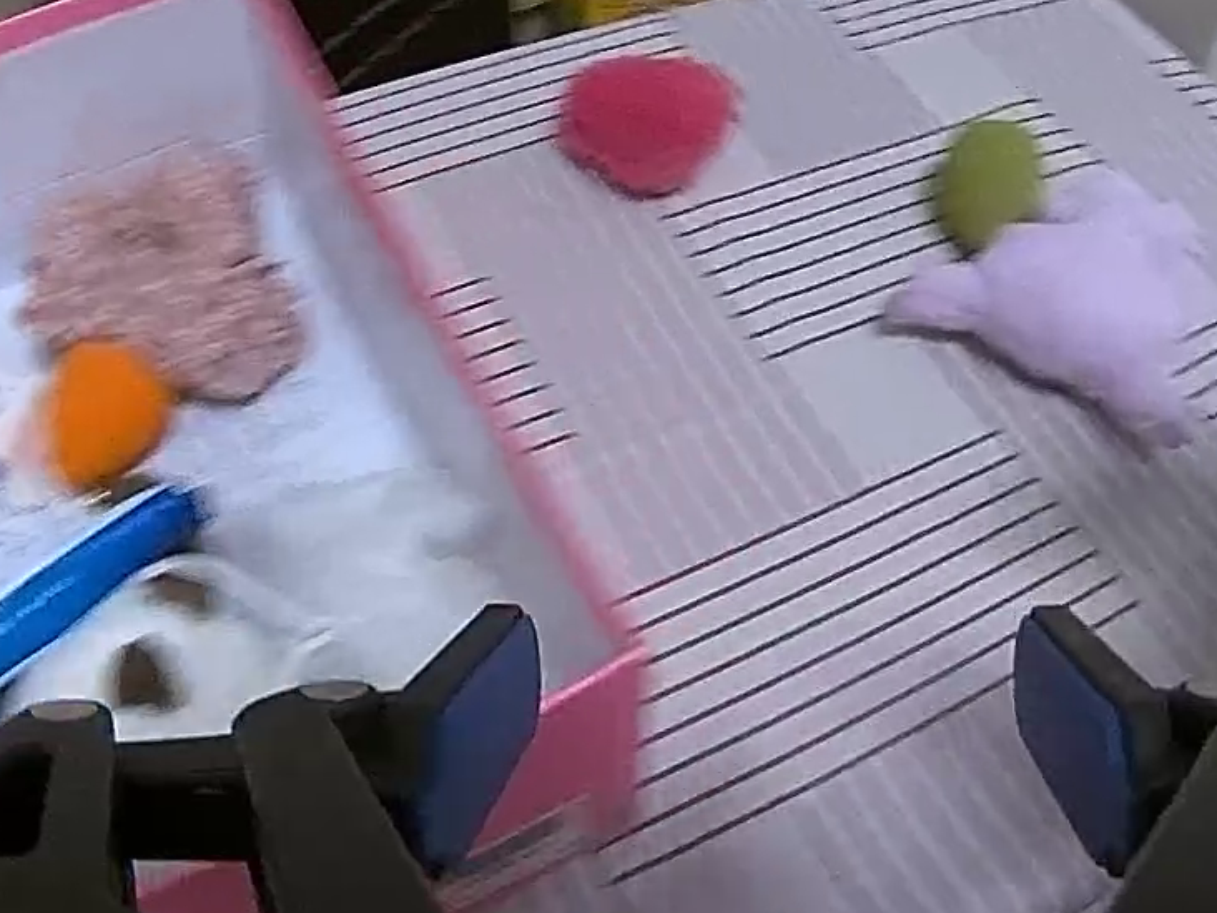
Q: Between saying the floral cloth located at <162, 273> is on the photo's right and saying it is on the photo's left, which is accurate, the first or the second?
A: the second
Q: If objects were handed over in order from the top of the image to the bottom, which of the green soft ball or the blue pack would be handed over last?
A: the blue pack
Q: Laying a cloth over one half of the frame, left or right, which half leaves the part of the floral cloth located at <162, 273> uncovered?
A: right
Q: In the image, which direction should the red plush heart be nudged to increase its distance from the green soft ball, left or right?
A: left
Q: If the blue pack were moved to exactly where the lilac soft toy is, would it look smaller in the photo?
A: yes
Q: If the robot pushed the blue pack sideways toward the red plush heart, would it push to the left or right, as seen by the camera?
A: right
